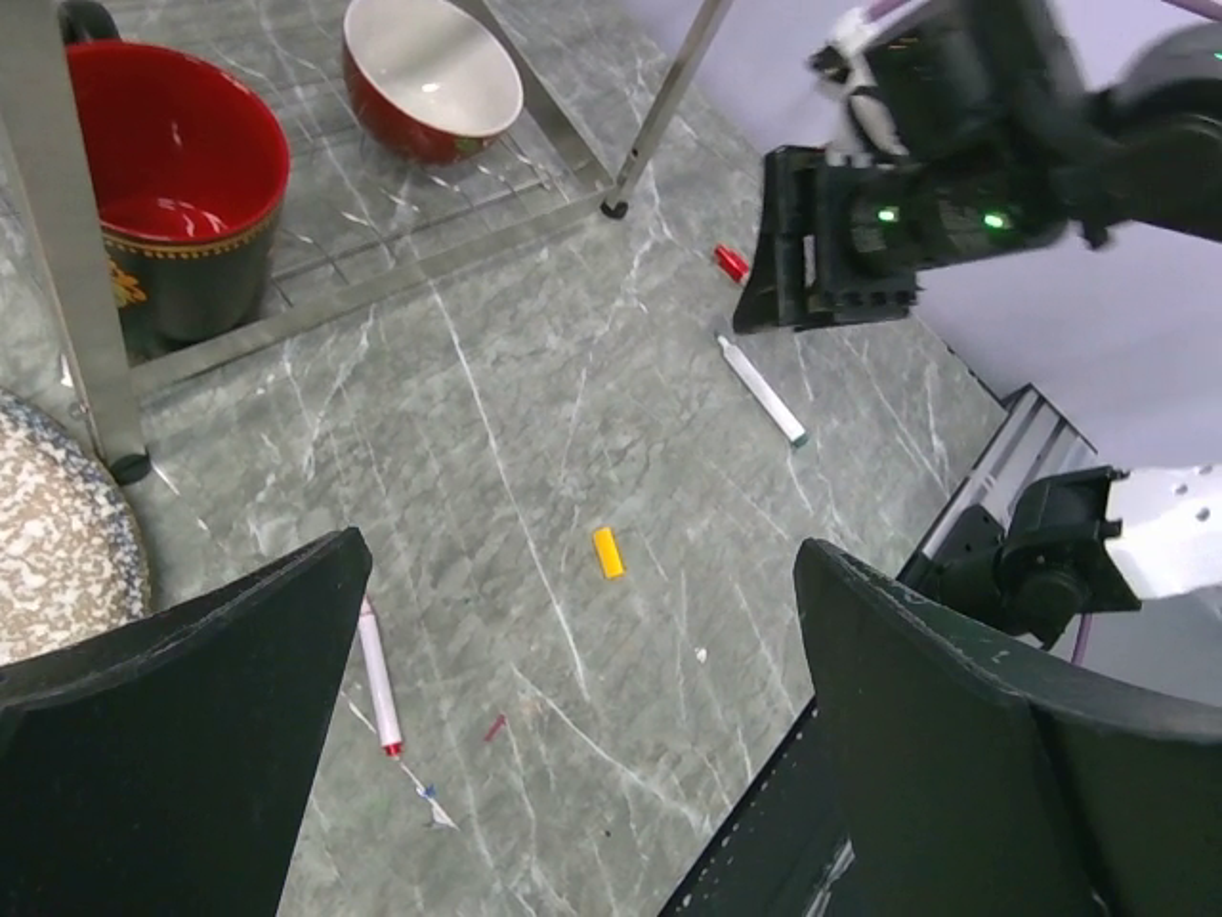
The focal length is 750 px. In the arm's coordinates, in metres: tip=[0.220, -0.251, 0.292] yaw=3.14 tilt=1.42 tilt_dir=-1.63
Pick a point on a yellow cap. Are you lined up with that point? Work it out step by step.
Yellow cap: at (604, 539)
Where the gripper would land, going straight down: (379, 756)
Offset right in the picture ≈ 0.113 m
Offset up in the picture ≈ 0.135 m
Picture right, in the arm's axes = (cos(yaw), sin(yaw)) = (cos(3.14), sin(3.14)) = (-1.000, 0.002)
Picture up, in the arm's axes = (-sin(yaw), cos(yaw)) = (-0.002, -1.000)
Move = offset right × picture right + offset up × picture up = 0.113 × (-1.000, 0.002) + 0.135 × (-0.002, -1.000) = (-0.113, -0.135) m
New position = tip + move = (0.220, -0.251) + (-0.113, -0.135) = (0.107, -0.386) m
Length of the move = √((-0.113)² + (-0.135)²) = 0.176 m
Lined up (within 0.02 m)? 0.176 ≥ 0.02, so no
